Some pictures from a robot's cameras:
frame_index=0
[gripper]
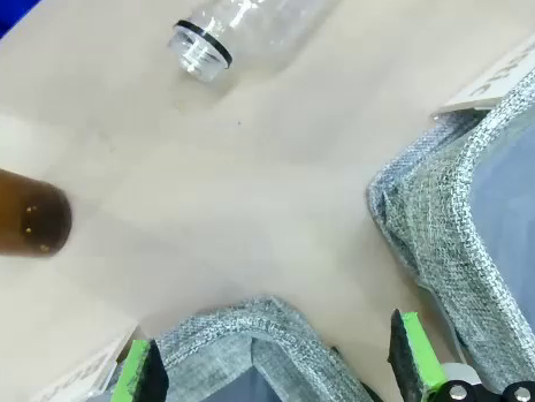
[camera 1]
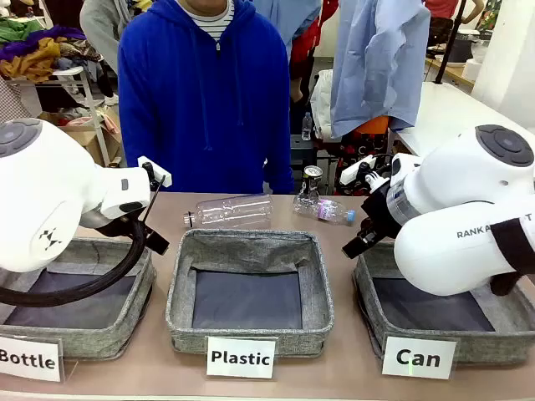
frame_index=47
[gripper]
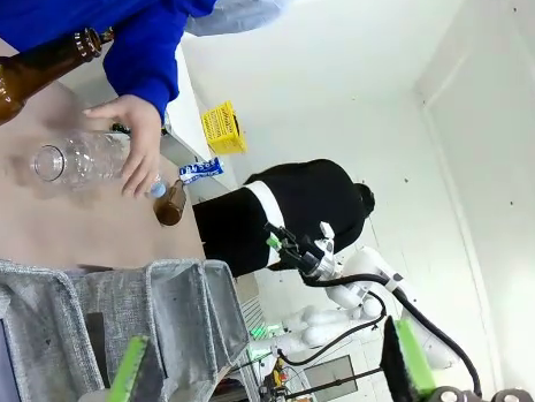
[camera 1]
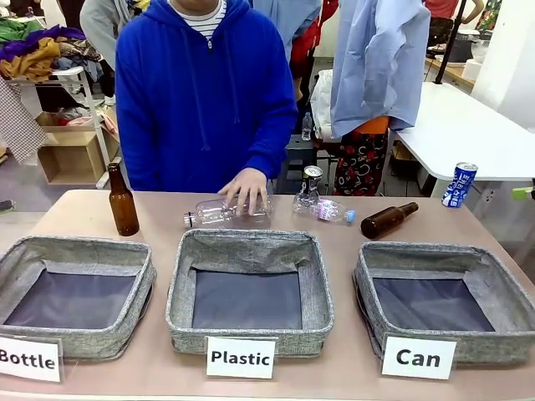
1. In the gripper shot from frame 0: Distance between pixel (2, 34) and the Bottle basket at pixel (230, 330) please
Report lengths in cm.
39.1 cm
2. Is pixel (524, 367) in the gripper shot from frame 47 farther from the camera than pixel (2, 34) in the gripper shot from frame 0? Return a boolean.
true
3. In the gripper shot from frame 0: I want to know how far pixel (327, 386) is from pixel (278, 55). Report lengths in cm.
20.8 cm
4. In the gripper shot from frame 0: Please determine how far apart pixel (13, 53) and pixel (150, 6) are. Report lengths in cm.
13.4 cm
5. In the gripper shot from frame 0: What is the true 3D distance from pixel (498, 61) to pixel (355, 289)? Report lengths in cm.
18.5 cm
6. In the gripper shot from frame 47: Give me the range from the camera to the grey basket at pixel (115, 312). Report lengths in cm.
41.5 cm
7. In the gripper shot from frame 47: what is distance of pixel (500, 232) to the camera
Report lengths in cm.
284.0 cm
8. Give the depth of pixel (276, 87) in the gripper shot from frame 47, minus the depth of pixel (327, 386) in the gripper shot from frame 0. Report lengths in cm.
295.1 cm
